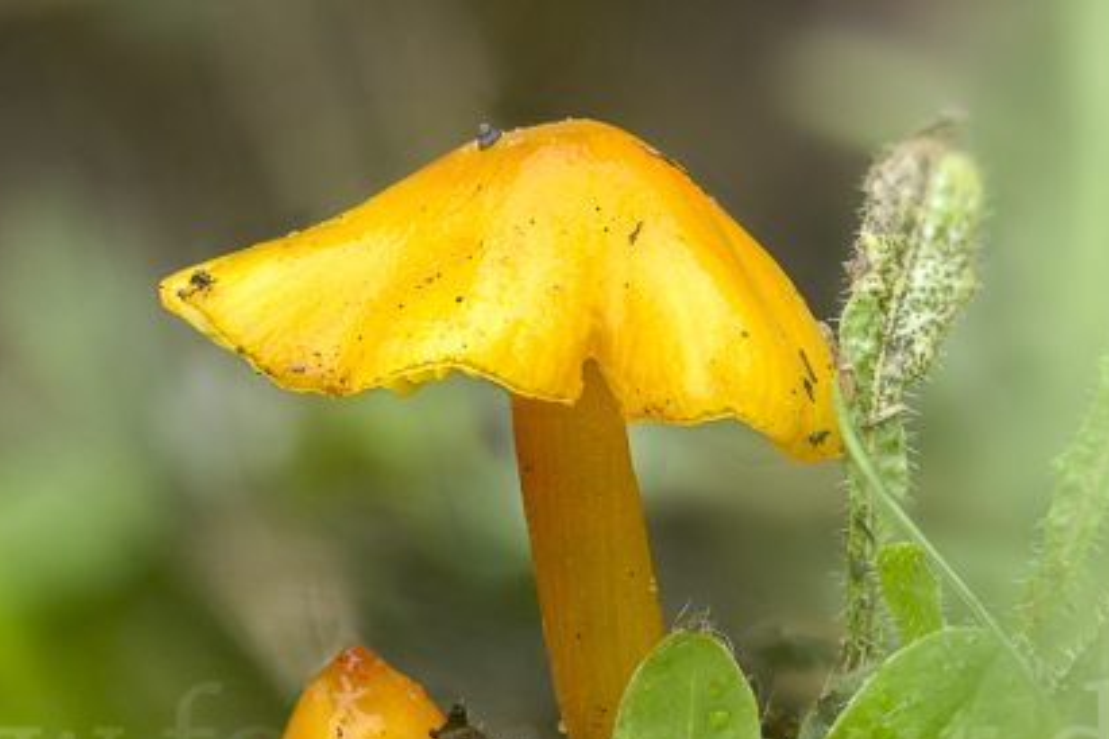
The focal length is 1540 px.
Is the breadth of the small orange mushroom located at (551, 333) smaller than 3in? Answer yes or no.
yes

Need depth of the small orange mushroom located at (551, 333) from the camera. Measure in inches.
about 3.5in

